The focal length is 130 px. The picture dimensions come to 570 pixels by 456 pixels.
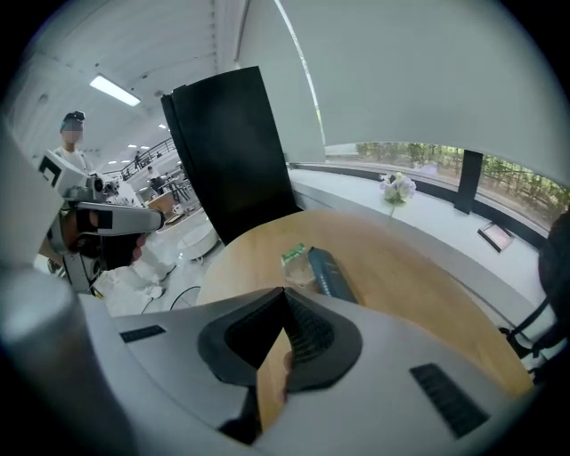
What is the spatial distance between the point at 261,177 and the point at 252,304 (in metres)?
0.52

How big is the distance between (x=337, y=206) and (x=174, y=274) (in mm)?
1568

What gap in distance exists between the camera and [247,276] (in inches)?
11.51

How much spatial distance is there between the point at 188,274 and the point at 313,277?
1.29 metres

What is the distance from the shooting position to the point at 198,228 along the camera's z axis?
4.521ft

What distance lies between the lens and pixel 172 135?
355 millimetres

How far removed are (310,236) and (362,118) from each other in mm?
649

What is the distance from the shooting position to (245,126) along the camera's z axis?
1.396 feet

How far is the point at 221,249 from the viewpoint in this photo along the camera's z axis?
1233 mm

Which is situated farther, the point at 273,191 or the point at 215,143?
the point at 273,191

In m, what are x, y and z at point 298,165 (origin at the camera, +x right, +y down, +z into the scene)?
(0.170, -0.694, 1.505)

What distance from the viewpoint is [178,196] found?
3.41 meters

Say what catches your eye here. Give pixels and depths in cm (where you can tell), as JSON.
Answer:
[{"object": "white window ledge", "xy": [348, 200]}, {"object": "tall black panel", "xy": [232, 150], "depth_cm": 45.2}]

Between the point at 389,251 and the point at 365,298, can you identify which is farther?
the point at 389,251

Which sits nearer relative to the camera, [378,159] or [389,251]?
[389,251]

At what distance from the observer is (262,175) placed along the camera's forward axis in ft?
1.73

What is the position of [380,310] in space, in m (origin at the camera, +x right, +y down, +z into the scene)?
(0.145, 0.130, 0.157)

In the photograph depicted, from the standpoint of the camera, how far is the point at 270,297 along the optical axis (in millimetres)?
93
